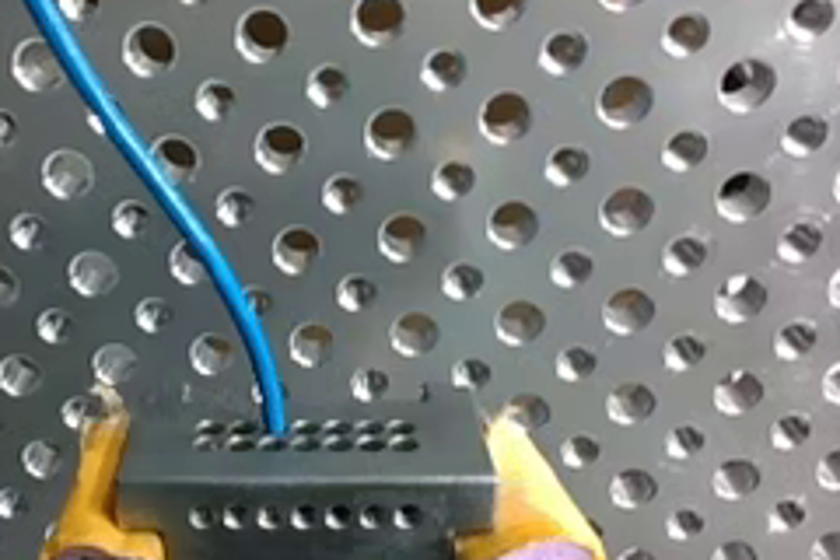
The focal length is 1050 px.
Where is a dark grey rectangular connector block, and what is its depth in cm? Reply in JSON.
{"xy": [351, 491], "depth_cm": 12.2}
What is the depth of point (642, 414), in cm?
21.0
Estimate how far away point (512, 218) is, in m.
0.199
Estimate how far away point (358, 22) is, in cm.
18.3
